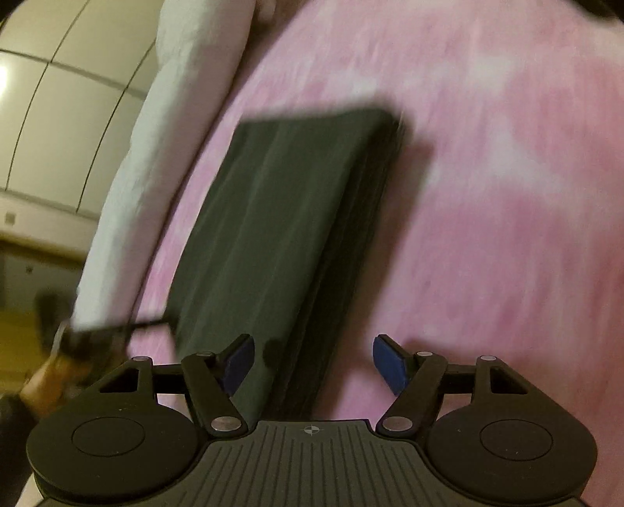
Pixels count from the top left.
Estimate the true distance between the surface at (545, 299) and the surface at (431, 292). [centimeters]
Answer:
7.1 cm
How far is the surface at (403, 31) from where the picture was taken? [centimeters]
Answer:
21.7 cm
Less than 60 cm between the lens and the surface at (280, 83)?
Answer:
yes
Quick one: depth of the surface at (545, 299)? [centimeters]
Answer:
11.6 cm
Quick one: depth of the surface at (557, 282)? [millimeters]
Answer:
112 mm
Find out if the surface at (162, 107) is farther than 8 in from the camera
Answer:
yes
